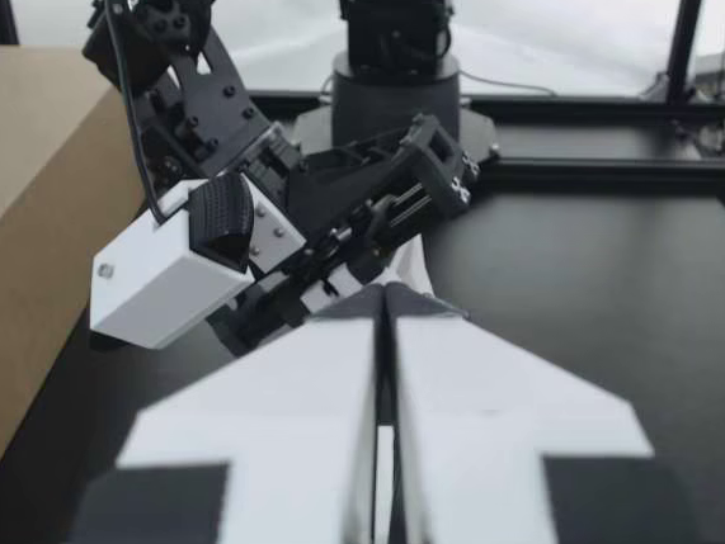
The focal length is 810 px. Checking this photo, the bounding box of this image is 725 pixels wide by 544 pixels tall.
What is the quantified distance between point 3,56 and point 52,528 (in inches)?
16.60

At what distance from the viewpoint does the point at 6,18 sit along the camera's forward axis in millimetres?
863

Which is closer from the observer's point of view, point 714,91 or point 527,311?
point 527,311

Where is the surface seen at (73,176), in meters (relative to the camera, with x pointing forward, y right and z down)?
(0.562, -0.198, -0.065)

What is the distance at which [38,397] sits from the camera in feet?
1.69

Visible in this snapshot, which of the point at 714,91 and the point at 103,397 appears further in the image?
the point at 714,91

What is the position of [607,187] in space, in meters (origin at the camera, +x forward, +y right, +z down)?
(0.743, 0.227, -0.079)

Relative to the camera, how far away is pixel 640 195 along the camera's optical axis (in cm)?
72.7

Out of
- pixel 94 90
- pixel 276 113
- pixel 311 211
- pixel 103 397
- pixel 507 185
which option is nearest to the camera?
pixel 311 211

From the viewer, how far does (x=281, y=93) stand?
0.91 meters

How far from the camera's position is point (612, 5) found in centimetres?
91.9

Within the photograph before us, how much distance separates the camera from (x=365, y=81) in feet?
2.34

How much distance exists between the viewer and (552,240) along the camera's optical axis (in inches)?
26.17

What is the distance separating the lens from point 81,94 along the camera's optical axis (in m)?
0.62

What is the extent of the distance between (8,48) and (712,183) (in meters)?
0.64

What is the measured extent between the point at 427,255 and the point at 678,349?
20.5 centimetres

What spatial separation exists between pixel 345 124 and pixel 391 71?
67 mm

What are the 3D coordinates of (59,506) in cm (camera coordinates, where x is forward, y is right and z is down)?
(44.4, -16.3, 12.7)

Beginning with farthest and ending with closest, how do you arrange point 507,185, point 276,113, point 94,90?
point 276,113
point 507,185
point 94,90

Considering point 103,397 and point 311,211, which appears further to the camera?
point 103,397

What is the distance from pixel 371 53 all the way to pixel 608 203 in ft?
0.82

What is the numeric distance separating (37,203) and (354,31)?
31.2cm

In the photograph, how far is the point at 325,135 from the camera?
31.29 inches
